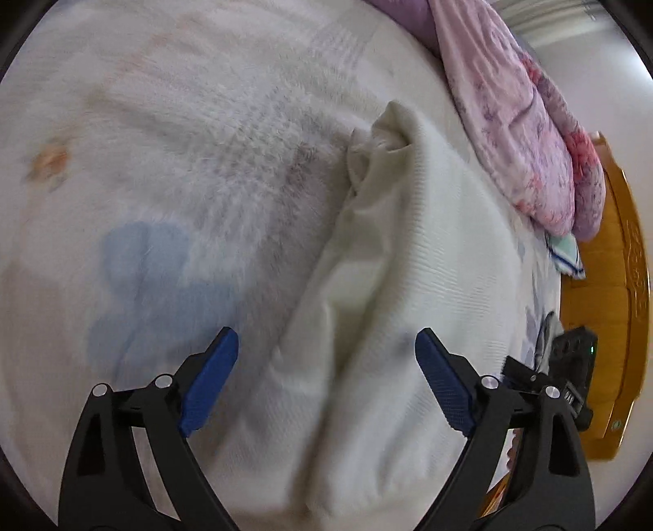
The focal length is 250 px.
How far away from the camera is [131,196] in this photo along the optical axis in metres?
0.089

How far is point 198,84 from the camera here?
0.356 ft

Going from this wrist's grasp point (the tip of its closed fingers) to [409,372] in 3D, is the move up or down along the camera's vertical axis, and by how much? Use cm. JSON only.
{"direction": "down", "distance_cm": 2.4}

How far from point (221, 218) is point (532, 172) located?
1.788 feet

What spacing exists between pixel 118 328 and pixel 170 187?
0.236ft

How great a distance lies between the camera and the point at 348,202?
157 mm

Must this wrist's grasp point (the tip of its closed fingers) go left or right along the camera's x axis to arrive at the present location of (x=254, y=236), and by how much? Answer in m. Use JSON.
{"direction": "left", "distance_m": 0.038}

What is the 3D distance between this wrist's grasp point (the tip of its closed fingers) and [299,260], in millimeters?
40

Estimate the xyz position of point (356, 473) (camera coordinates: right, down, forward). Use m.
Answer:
(0.016, 0.119, 0.105)

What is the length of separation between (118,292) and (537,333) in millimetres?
885

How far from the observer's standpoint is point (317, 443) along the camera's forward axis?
10.9 cm

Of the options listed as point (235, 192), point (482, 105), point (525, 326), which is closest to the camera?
point (235, 192)

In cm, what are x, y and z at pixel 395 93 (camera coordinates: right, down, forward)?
(7.2, -18.2, 21.7)

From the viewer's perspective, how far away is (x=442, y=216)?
132 millimetres

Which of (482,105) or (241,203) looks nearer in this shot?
(241,203)

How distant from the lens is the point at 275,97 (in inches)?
5.41

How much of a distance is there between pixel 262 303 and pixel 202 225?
4.9 cm

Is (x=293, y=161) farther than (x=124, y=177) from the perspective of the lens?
Yes

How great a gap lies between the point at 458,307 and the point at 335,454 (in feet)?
0.366

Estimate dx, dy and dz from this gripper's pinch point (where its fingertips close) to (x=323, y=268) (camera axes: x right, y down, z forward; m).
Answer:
(-0.002, -0.032, 0.009)

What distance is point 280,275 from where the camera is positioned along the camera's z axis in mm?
130

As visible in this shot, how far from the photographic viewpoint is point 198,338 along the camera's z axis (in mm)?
103

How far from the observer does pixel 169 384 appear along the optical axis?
0.063 m

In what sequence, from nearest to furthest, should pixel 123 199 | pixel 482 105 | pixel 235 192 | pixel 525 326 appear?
pixel 123 199 → pixel 235 192 → pixel 482 105 → pixel 525 326

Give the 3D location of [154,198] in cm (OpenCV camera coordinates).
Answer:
(-8.4, -3.1, 9.7)

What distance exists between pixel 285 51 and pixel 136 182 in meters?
0.154

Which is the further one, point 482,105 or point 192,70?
point 482,105
